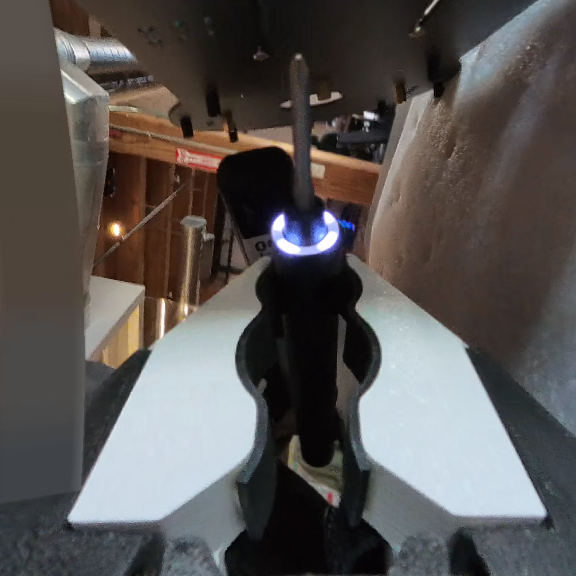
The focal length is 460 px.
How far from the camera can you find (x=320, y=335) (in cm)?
13.1

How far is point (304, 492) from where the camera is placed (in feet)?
0.847

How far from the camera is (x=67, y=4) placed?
3915mm

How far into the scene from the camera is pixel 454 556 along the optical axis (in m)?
0.062

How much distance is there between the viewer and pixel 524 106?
0.488 ft

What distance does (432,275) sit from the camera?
21.3 cm

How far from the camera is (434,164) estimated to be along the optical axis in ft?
0.806

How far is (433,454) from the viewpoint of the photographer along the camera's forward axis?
2.79 inches

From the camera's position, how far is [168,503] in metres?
0.066
